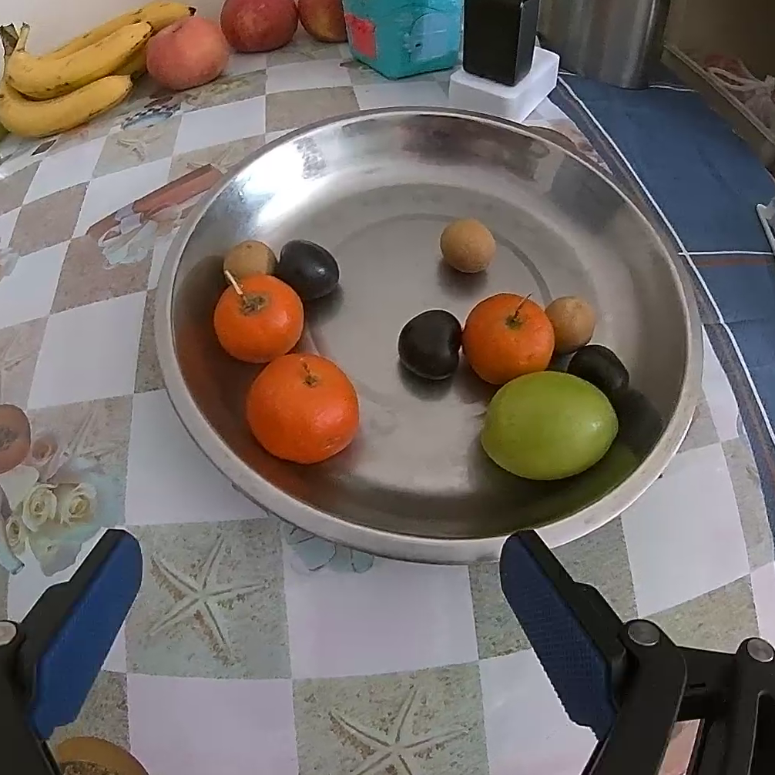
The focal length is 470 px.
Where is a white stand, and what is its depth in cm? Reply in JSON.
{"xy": [471, 92], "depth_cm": 24.8}
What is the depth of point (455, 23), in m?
0.260
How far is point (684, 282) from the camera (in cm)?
15.6
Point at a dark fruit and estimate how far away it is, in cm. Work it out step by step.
Pixel: (428, 343)
Edge pixels: (425, 378), (433, 310)
Apparent size = √((433 - 425)² + (378 - 310)²) = 68 px
True size ≈ 2.7 cm
Depth = focal length · true size / apparent size = 470 · 2.7 / 68 = 18.7 cm
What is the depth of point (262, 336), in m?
0.180
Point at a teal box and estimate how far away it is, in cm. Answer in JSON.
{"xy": [403, 8], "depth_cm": 24.0}
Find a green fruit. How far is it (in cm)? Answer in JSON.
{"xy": [548, 426], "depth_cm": 14.2}
